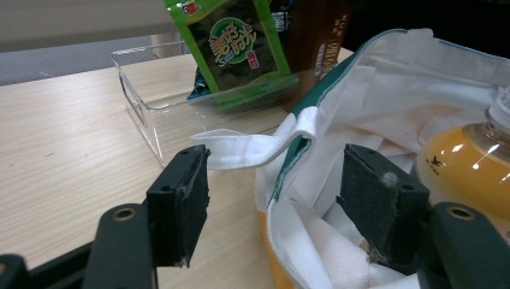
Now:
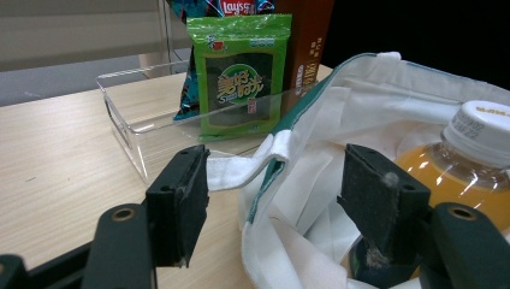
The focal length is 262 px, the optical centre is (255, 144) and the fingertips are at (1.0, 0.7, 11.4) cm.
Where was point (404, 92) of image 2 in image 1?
[433, 73]
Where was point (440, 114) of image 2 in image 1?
[471, 98]
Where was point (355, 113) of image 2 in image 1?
[378, 95]
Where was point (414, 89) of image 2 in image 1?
[444, 70]
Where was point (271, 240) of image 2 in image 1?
[292, 220]
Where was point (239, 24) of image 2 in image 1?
out of view
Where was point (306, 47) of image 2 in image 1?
[328, 25]
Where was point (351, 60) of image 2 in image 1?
[380, 36]
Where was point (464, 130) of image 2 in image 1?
out of view
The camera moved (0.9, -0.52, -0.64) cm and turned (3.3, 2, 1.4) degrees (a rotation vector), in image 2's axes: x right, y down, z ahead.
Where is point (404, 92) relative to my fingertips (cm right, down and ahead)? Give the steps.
Same point in image 1: (433, 73)
Lens distortion: small
With the camera's turn undone = (433, 73) rotated by (-3.3, -2, -1.4) degrees = (416, 86)
Disparity in x = 416 − 404 = 12 px
Pixels from centre = 416 − 255 = 161 px
Depth = (focal length × move right − pixels from centre × move ahead) ÷ disparity = (262 × 0.9 − 161 × (-0.64)) ÷ 12 = (235.8 − (-103.04)) ÷ 12 = 338.84 ÷ 12 = 28.2 cm
Right of the camera ≈ 16.3 cm
Down from the camera ≈ -5.7 cm
Offset = (right, down, depth) − fingertips = (16.3, -5.7, 28.2) − (1.0, 0.7, 11.4) = (15.3, -6.4, 16.8) cm
Would closing now pinch that exact spot? no
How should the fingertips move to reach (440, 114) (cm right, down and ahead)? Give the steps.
Same point in image 1: (471, 98)
Lens distortion: small
With the camera's turn undone = (471, 98) rotated by (-3.3, -2, -1.4) degrees = (453, 110)
Disparity in x = 453 − 440 = 13 px
Pixels from centre = 453 − 255 = 198 px
Depth = (focal length × move right − pixels from centre × move ahead) ÷ disparity = (262 × 0.9 − 198 × (-0.64)) ÷ 13 = (235.8 − (-126.72)) ÷ 13 = 362.52 ÷ 13 = 27.9 cm
Right of the camera ≈ 20.0 cm
Down from the camera ≈ -3.2 cm
Offset = (right, down, depth) − fingertips = (20.0, -3.2, 27.9) − (1.0, 0.7, 11.4) = (19.0, -3.9, 16.5) cm
Would closing now pinch that exact spot? no
